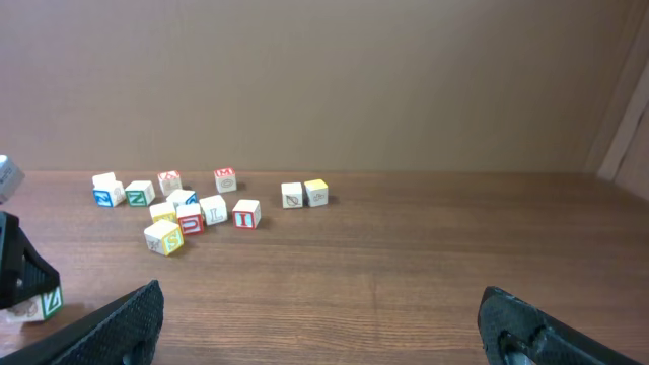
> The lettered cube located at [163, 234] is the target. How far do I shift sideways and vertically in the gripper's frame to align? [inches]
Left: 7.5 in, down: 5.9 in.
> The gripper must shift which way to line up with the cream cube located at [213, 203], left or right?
Left.
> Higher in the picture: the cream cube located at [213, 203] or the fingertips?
The cream cube located at [213, 203].
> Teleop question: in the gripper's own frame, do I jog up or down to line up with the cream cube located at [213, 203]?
Down.
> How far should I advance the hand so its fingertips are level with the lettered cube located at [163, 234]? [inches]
10.1 in.
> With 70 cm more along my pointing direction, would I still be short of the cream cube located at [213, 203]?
No.
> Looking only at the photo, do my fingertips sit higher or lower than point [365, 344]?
Higher.
